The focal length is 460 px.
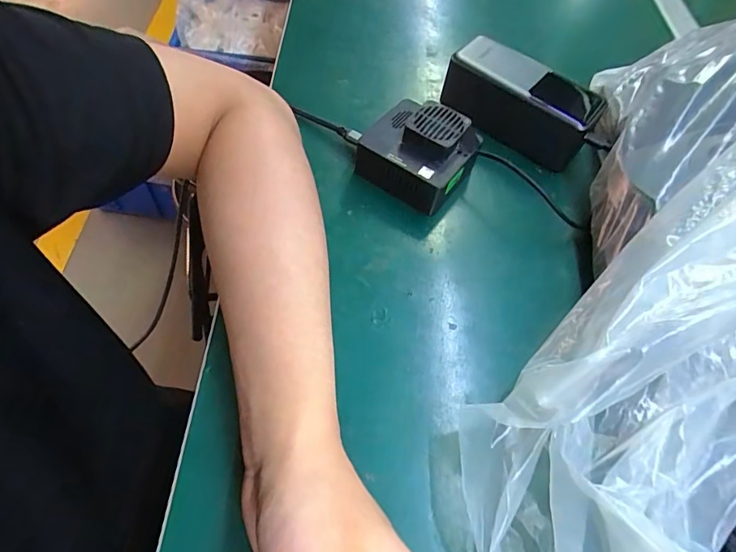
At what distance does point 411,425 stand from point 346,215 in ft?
0.535

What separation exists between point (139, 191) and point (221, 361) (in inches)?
47.01

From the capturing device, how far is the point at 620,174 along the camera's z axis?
0.334 metres

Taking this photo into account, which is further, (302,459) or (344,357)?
(344,357)

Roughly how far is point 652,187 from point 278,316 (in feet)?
0.874

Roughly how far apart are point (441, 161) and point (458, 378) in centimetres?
16.1

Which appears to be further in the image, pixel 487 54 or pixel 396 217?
pixel 487 54

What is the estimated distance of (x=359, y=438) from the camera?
26.3cm

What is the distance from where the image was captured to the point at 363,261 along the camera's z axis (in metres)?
0.324

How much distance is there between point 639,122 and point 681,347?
21.9 centimetres

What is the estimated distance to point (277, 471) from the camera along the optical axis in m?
0.191

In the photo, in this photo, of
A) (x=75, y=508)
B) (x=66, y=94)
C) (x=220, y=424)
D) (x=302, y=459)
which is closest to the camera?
(x=302, y=459)

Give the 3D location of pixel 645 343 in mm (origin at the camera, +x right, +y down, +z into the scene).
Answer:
(120, 29, 198)

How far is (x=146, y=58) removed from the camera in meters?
0.255

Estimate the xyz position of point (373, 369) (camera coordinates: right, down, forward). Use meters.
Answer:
(0.004, 0.059, 0.285)

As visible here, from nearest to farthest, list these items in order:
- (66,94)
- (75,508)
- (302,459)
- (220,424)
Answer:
(302,459)
(66,94)
(220,424)
(75,508)

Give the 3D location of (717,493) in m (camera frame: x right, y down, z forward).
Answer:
(0.183, 0.113, 0.238)

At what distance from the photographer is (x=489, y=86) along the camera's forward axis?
0.385 m

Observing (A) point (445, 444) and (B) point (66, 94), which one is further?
(A) point (445, 444)

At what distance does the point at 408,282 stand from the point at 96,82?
0.215 meters

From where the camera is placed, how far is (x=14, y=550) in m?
0.239

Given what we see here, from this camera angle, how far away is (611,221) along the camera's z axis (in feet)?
1.062

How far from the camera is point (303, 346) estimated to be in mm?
225
